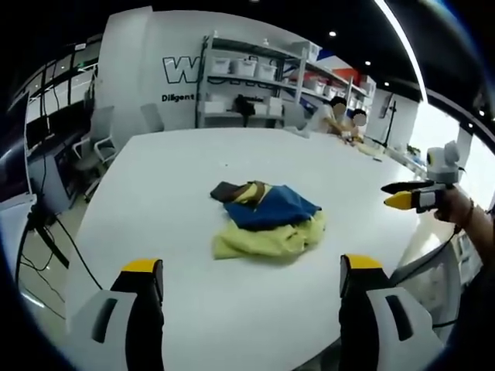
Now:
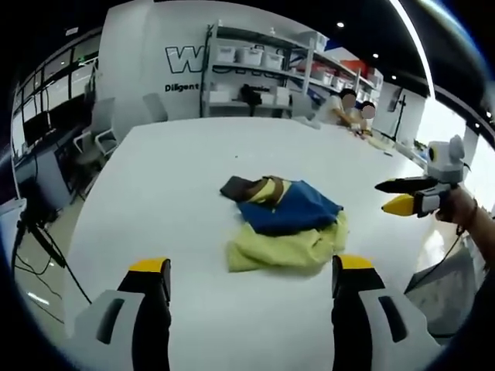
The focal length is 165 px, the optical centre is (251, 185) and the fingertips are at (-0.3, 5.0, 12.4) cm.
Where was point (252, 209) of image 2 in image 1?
[236, 209]
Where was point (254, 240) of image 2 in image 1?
[236, 234]
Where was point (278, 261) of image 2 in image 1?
[257, 251]
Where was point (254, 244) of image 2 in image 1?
[237, 236]
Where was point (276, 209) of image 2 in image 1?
[257, 209]
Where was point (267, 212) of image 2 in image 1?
[249, 211]
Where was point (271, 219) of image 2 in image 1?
[252, 216]
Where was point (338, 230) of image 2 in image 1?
[312, 226]
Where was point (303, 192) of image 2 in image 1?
[283, 195]
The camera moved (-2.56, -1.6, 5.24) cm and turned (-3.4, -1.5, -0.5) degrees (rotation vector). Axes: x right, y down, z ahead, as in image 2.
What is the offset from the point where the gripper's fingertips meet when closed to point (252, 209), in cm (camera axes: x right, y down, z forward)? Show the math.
Match in image 1: (236, 209)
Lens distortion: small
With the camera's turn undone = (236, 209) rotated by (3.4, 1.5, 0.5) degrees = (240, 199)
Shift in x = 240 - 252 = -12 px
Pixels from centre = 240 - 251 = -11 px
Depth = (focal length * move right - pixels from centre * move ahead) / shift = (165 * (-2.56) - (-11) * 5.24) / (-12) = (-422.4 - (-57.64)) / (-12) = -364.76 / (-12) = 30.4 cm
Right of the camera ~ 0.2 cm
Down from the camera ~ 4.6 cm
Offset = (right, down, depth) - fingertips = (0.2, 4.6, 30.4) - (-0.3, 5.0, 12.4) = (0.5, -0.4, 18.0) cm
Between the fingers? no
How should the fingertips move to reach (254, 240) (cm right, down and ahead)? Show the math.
Match in image 1: (236, 234)
Lens distortion: small
With the camera's turn undone = (236, 234) rotated by (3.4, 1.5, 0.5) degrees = (240, 223)
Shift in y = 223 - 240 = -17 px
Pixels from centre = 223 - 185 = 38 px
Depth = (focal length * move down - pixels from centre * move ahead) / shift = (165 * (-1.6) - 38 * 5.24) / (-17) = (-264 - 199.12) / (-17) = -463.12 / (-17) = 27.2 cm
Right of the camera ~ 0.5 cm
Down from the camera ~ 9.6 cm
Offset = (right, down, depth) - fingertips = (0.5, 9.6, 27.2) - (-0.3, 5.0, 12.4) = (0.8, 4.6, 14.8) cm
Between the fingers? no
